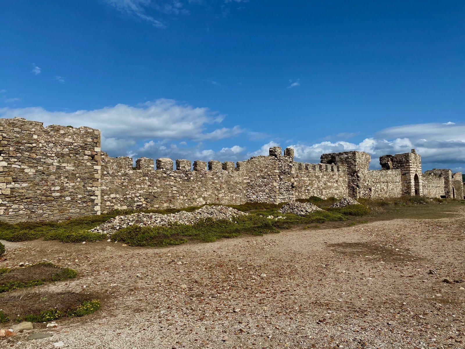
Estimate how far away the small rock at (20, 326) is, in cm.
540.2
